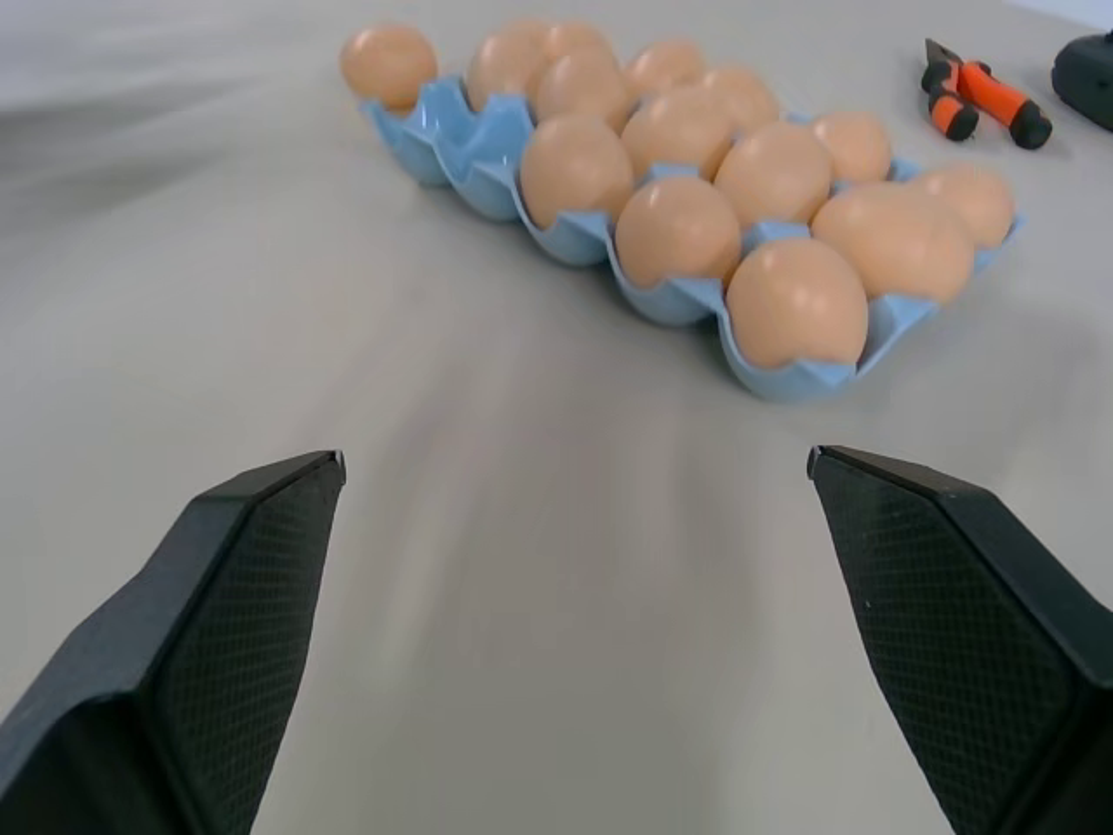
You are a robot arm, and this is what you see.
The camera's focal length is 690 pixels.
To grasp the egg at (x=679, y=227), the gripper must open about 4.0 cm.
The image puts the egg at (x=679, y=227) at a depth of 21.8 cm.
